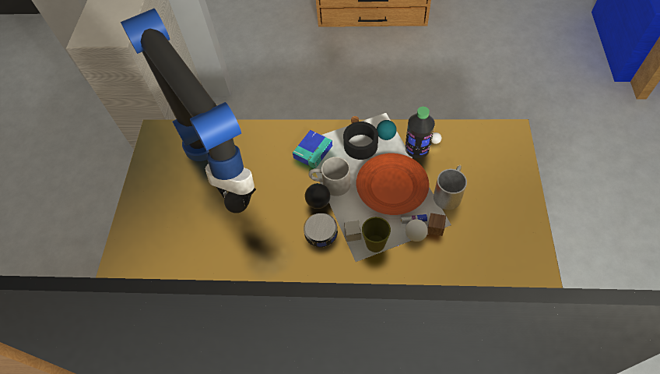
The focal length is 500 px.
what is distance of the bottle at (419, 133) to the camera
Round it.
About 1.3 meters.

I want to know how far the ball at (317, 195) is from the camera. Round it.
About 1.3 meters.

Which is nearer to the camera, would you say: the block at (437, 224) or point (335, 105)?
The block at (437, 224).

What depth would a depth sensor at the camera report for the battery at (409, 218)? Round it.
About 1.3 meters.

